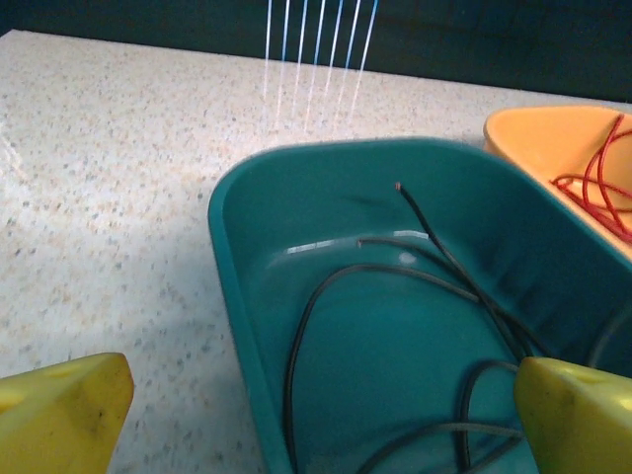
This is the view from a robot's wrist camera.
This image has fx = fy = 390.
Input: Which object has the greater depth, point (276, 428) or point (315, 376)?
[A] point (276, 428) [B] point (315, 376)
Output: [B]
Input: Which object has the greater depth, point (270, 144) or point (42, 29)?
[A] point (42, 29) [B] point (270, 144)
Output: [A]
Input: Which object has the greater depth, point (363, 428) or point (89, 258)?
[A] point (89, 258) [B] point (363, 428)
Output: [A]
Input: How far does the camera sit from point (299, 430)?
[A] 23 centimeters [B] 35 centimeters [C] 15 centimeters [D] 53 centimeters
Output: [C]
Input: Give the 3D distance separating point (315, 376) and point (363, 428).
[A] 1 centimeter [B] 3 centimeters
Output: [B]
